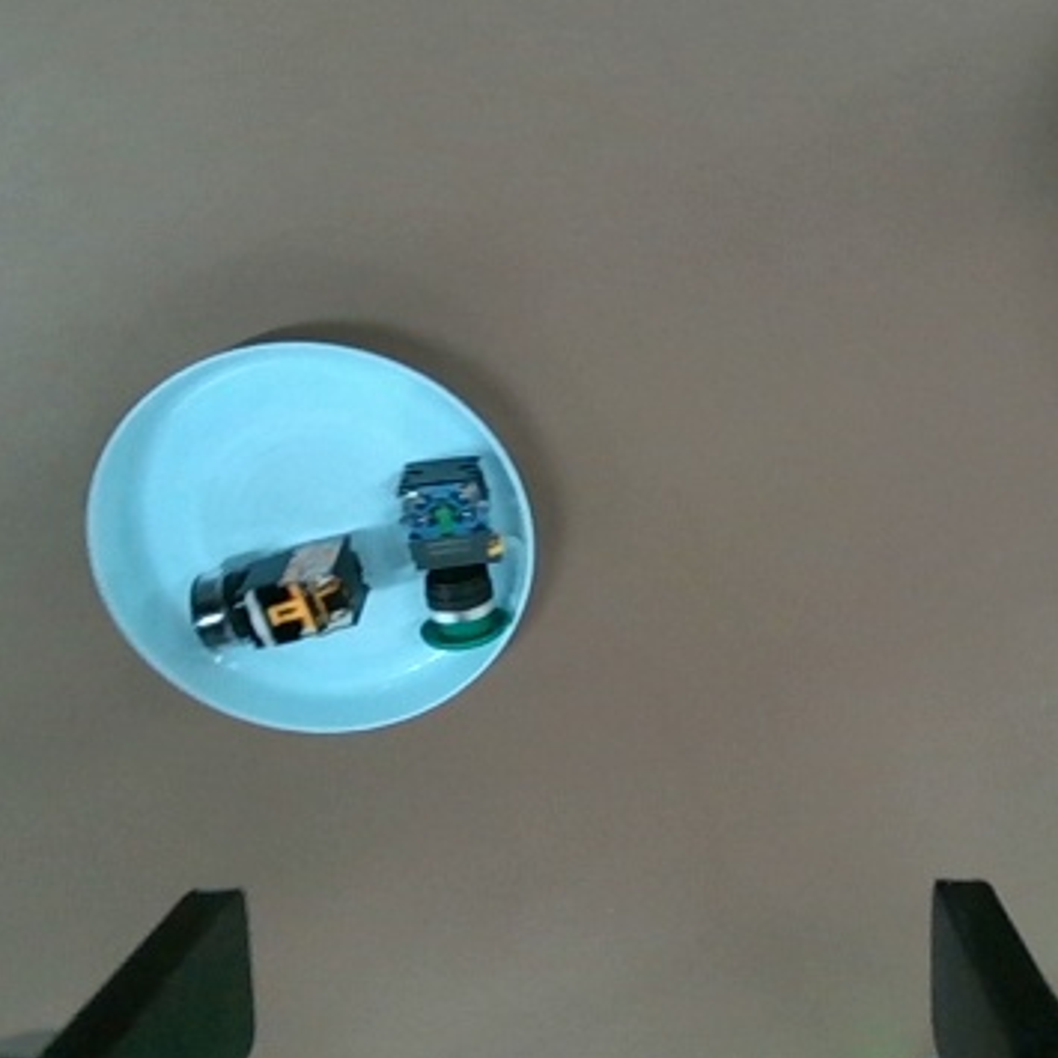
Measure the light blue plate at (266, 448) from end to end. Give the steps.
Actual size ~ 18.7 cm
Opposite edges: (87, 537), (531, 537)
Size in pixels = 531 - 87 = 444 px
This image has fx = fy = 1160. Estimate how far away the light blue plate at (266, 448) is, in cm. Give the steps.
Distance from the camera = focal length * actual size / size in pixels = 1160 * 18.7 / 444 = 48.9 cm
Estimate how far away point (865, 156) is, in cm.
46.8
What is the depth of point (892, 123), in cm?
46.5
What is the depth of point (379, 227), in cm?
46.2
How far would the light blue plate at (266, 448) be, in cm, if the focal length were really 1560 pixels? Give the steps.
Distance from the camera = focal length * actual size / size in pixels = 1560 * 18.7 / 444 = 65.7 cm
